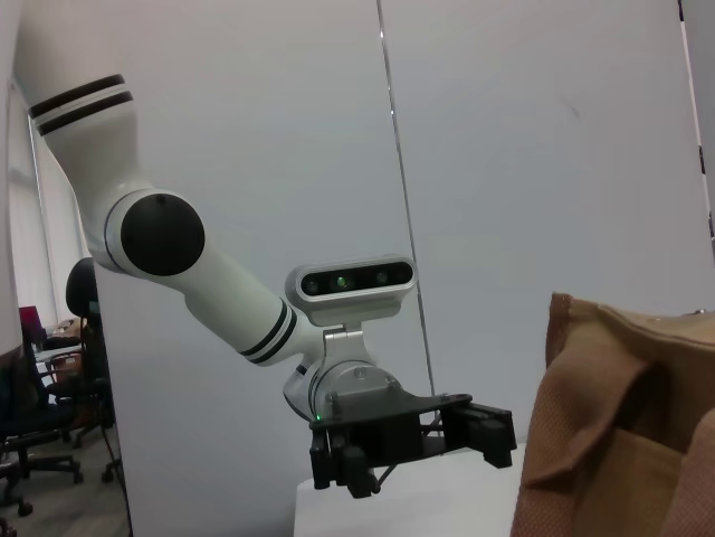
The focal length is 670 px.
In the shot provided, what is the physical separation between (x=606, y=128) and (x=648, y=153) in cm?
6.7

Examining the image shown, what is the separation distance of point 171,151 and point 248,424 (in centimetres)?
35.7

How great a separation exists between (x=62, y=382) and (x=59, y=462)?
366 millimetres

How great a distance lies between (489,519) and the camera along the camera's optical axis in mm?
698

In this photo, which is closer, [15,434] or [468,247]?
[468,247]

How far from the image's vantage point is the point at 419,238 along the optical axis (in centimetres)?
88.1

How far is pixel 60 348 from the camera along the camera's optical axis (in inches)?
128.80

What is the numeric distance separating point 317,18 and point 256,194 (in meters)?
0.235

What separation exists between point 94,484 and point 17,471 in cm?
49.1

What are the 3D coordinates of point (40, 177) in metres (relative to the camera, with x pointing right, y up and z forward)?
(-1.875, 0.536, 3.951)

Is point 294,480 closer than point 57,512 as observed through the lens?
Yes

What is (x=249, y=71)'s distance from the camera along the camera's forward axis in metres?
0.855

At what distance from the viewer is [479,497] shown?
0.753 metres

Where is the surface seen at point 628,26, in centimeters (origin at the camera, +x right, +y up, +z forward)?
(34.4, 31.9, 89.4)

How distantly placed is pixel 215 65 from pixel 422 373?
47.4 cm

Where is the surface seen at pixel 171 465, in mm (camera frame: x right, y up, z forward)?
(-243, -246, 856)

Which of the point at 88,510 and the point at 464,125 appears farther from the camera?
the point at 88,510

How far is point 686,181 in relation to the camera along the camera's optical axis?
0.909 meters

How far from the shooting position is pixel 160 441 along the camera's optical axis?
2.800 feet

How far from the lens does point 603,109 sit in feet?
2.938

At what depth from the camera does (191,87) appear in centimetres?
85.0
